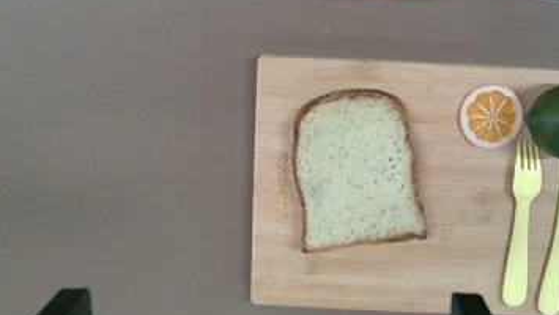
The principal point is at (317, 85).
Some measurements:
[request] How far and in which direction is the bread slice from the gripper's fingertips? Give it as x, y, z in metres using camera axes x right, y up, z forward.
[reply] 0.043, -0.001, 0.390
